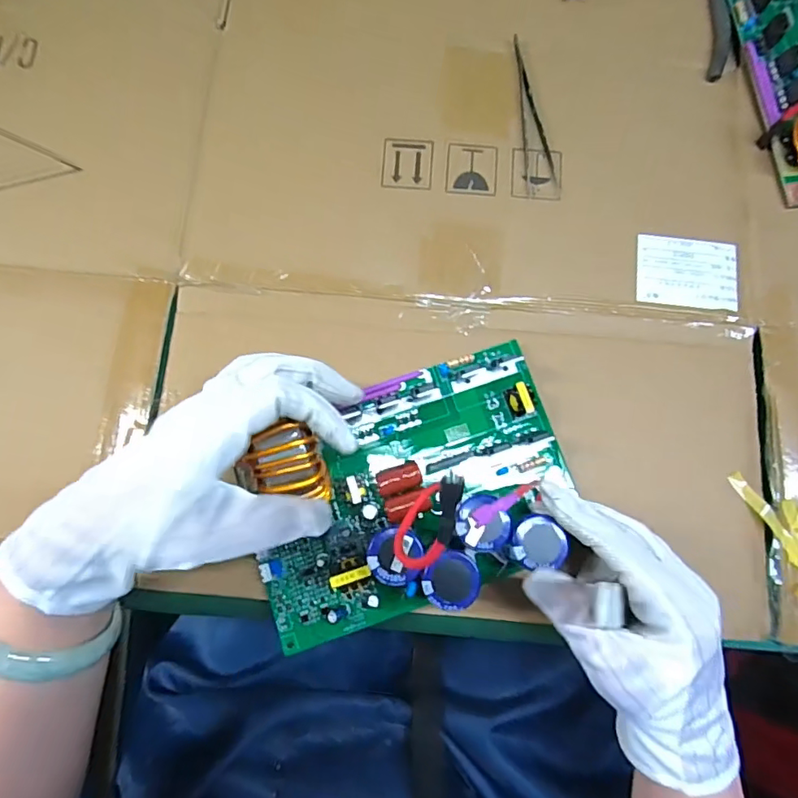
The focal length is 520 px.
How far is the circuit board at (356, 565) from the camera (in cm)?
29.6
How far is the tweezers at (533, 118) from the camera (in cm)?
38.5
